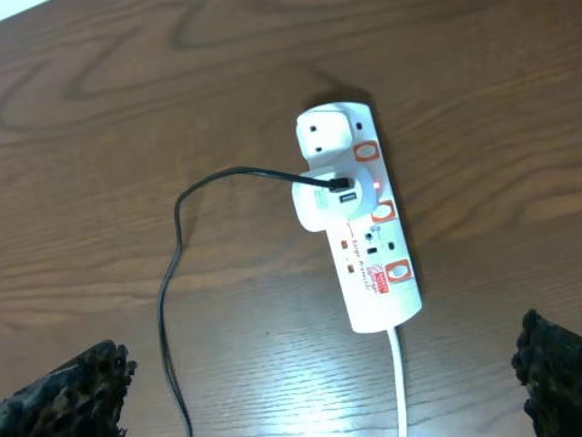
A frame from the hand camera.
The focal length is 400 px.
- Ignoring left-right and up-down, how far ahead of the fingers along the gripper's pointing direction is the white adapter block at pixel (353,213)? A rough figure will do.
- 9 in
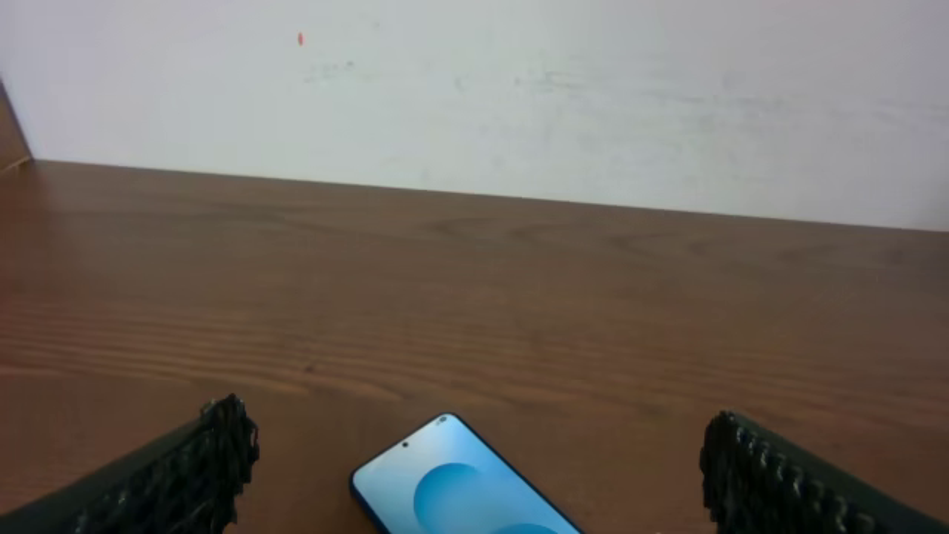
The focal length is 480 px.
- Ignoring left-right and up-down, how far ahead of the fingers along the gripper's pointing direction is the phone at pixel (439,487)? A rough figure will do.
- 4 in
